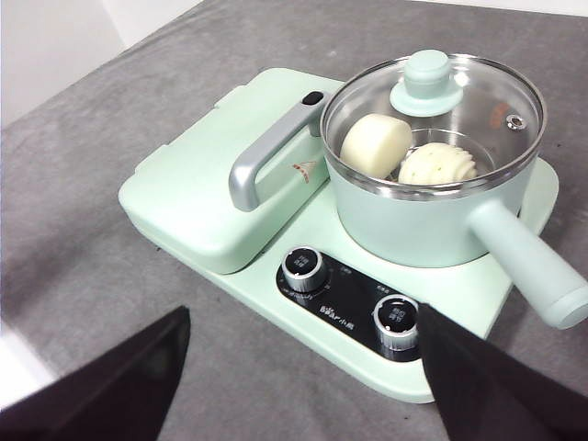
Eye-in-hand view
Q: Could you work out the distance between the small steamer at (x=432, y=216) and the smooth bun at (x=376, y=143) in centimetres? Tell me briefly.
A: approx 8.3cm
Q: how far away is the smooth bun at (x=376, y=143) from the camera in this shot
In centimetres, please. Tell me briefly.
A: It's 33.1cm away.
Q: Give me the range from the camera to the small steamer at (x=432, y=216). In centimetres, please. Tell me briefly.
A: The depth is 27.9cm.
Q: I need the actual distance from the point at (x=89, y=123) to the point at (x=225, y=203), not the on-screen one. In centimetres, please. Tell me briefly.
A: ~44.5cm
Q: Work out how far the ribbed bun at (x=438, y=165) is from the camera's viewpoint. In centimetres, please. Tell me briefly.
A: Estimated at 31.0cm.
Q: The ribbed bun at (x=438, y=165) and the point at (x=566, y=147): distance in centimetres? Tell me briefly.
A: Roughly 23.5cm.
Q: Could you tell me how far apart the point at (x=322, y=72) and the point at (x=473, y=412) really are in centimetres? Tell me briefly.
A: roughly 62.3cm
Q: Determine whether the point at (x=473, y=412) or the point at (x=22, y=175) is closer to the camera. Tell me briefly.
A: The point at (x=473, y=412) is nearer the lens.
